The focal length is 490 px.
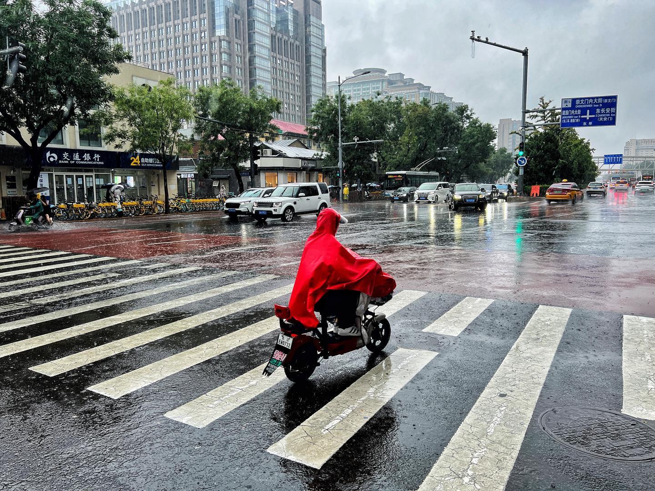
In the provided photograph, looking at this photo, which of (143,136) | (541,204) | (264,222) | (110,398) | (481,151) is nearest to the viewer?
(110,398)

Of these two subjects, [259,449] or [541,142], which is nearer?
[259,449]

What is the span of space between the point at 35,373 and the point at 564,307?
667cm

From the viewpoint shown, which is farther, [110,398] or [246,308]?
[246,308]

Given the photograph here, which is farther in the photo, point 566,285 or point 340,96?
point 340,96

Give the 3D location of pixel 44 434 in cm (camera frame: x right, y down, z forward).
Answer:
(-207, 139, 361)

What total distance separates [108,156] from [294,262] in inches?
1106

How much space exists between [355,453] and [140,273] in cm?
792

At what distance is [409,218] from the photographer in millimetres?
25141

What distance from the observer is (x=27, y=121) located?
24078 millimetres

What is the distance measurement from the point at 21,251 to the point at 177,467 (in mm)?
13225

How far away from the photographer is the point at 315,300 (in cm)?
432

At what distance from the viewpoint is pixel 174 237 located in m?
17.5

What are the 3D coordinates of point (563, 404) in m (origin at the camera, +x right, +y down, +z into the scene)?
(1.91, 1.29, 3.99)

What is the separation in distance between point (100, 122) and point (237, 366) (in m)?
29.0

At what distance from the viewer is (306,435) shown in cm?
355

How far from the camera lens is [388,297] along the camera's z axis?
16.4ft

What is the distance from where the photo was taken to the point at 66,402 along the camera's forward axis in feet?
13.6

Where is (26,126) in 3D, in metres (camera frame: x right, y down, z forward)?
(-15.00, -5.95, 24.52)

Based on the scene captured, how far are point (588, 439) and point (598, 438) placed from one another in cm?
8

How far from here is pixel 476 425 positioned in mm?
3656

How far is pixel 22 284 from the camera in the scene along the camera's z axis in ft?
29.8

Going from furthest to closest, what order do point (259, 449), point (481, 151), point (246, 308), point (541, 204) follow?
point (481, 151) → point (541, 204) → point (246, 308) → point (259, 449)
